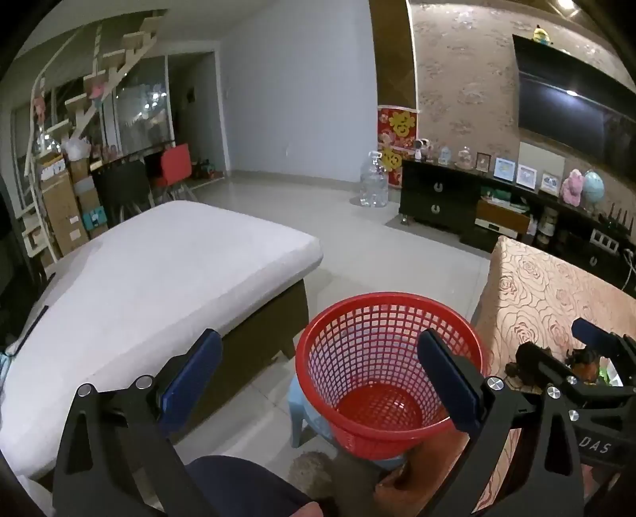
The camera sees the spot at (x=288, y=398) at a depth of 1.3 feet.
The distance between the camera and the spot at (x=266, y=348) comes out to 1.9 feet.
The straight-line distance between the spot at (x=211, y=173) and the spot at (x=266, y=348) is 12.2 feet.
Behind the spot at (x=507, y=157), at a greater camera distance, sits the spot at (x=284, y=199), by 3.2 feet.
The camera is separated from the spot at (x=178, y=122) by 12.1 feet.
Taking the spot at (x=470, y=241) as the reference, the spot at (x=211, y=173) is farther away by 7.2 feet.
